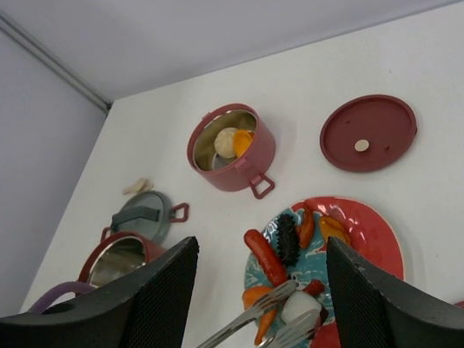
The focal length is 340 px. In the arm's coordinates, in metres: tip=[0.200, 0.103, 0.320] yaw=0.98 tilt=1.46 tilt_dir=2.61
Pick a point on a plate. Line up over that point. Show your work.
Plate: at (373, 238)
Spot straight below the gripper: (382, 345)
Offset right in the picture ≈ 0.014 m (measured in the arm's xy plane; from this camera angle, the point appears left of the landing spot)
Offset up in the picture ≈ 0.123 m
Picture right, in the arm's axes = (cos(yaw), sin(yaw)) = (cos(0.98), sin(0.98)) = (0.557, 0.830)
Picture up, in the arm's axes = (-sin(yaw), cos(yaw)) = (-0.830, 0.557)
Move = offset right × picture right + offset up × picture up = 0.014 × (0.557, 0.830) + 0.123 × (-0.830, 0.557) = (-0.094, 0.080) m
New position = tip + move = (0.200, 0.103) + (-0.094, 0.080) = (0.106, 0.183) m
Length of the move = √((-0.094)² + 0.080²) = 0.123 m
Lined up before the move (within 0.02 m)? 0.123 ≥ 0.02, so no
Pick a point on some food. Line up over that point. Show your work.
Food: at (268, 259)
Spot straight below the gripper: (382, 345)
Offset right in the picture ≈ -0.123 m
Offset up in the picture ≈ 0.111 m
Picture right, in the arm's axes = (cos(yaw), sin(yaw)) = (cos(0.98), sin(0.98)) = (0.557, 0.830)
Picture up, in the arm's axes = (-sin(yaw), cos(yaw)) = (-0.830, 0.557)
Move = offset right × picture right + offset up × picture up = -0.123 × (0.557, 0.830) + 0.111 × (-0.830, 0.557) = (-0.161, -0.040) m
New position = tip + move = (0.200, 0.103) + (-0.161, -0.040) = (0.039, 0.063) m
Length of the move = √((-0.161)² + (-0.040)²) = 0.166 m
Lined up before the move (within 0.02 m)? 0.166 ≥ 0.02, so no
